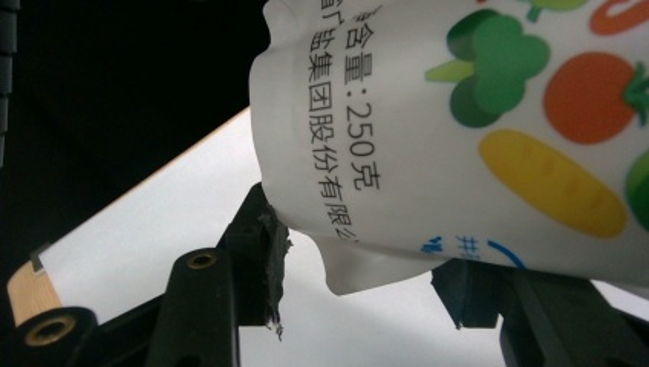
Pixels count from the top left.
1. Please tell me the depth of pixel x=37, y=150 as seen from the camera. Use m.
About 0.829 m
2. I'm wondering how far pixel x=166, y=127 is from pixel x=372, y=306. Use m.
About 0.902 m
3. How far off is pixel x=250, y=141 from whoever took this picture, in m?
About 0.381 m
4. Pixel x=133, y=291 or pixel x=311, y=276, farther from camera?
Pixel x=133, y=291
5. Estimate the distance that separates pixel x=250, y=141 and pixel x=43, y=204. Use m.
About 0.830 m
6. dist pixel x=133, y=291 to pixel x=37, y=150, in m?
About 0.835 m
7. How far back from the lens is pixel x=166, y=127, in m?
About 0.922 m
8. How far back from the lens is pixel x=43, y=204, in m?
About 0.875 m
